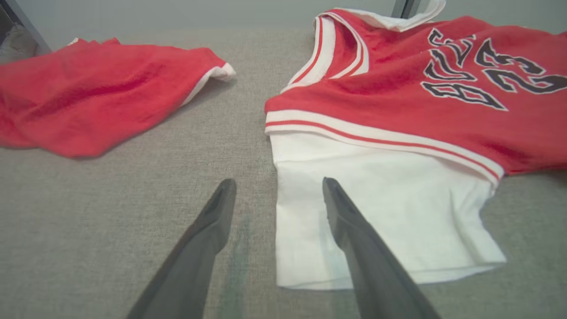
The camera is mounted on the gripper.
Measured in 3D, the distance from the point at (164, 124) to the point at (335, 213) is 0.158 meters.
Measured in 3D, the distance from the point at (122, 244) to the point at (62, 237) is 0.041 meters.
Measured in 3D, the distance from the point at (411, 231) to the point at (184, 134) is 0.169 meters.
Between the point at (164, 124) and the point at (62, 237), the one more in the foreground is the point at (62, 237).
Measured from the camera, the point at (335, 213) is 0.086 meters away.
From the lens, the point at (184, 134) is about 0.170 meters away.
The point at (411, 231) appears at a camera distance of 0.119 meters.
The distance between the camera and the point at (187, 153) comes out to 0.158 meters.
